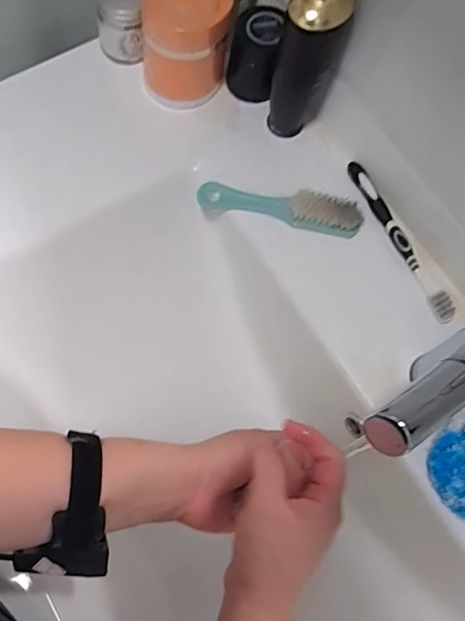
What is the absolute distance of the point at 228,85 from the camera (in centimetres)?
60.1

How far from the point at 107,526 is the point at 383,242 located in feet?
1.217

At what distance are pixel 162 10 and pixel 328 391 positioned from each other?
40.4 centimetres

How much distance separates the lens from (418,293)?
0.507 m

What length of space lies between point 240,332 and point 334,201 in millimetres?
153

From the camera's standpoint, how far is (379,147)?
557mm

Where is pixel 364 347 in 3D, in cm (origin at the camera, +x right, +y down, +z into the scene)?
(12.2, 4.8, 51.7)

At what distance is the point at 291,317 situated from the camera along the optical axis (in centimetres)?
54.4

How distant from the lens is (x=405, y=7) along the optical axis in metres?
0.508

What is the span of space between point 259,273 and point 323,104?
0.171 m

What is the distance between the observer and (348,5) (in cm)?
48.2

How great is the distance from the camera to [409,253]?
1.714 ft

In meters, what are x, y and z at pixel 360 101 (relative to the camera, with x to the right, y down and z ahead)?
(0.109, -0.181, 0.554)

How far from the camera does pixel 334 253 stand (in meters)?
0.527

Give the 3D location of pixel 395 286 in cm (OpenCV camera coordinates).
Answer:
(14.3, -0.9, 51.3)

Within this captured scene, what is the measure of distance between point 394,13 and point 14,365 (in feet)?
1.555

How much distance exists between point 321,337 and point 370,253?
90 mm

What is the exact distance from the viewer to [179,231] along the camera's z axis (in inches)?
21.39
